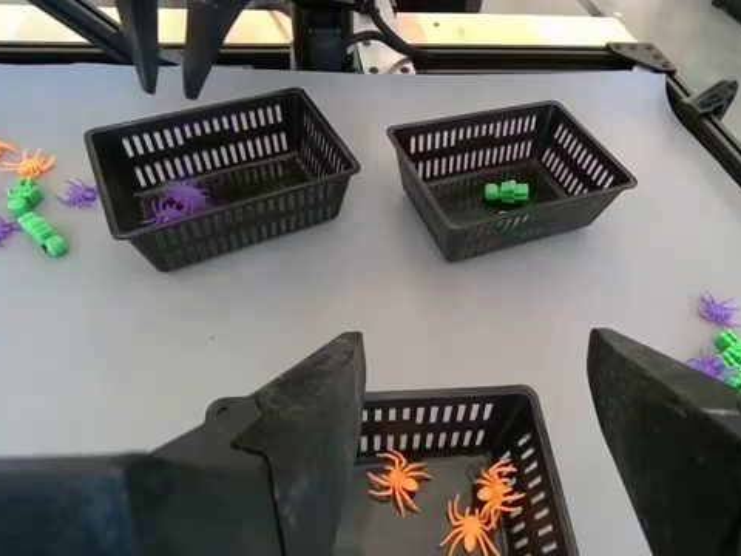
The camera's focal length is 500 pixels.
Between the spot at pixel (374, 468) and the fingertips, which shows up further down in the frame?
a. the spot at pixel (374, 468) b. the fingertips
a.
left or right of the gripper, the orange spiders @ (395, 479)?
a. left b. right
a.
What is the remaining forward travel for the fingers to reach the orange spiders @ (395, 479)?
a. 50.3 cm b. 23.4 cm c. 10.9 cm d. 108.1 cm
c.
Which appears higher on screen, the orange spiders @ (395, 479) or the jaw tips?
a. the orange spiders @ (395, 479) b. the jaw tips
b.
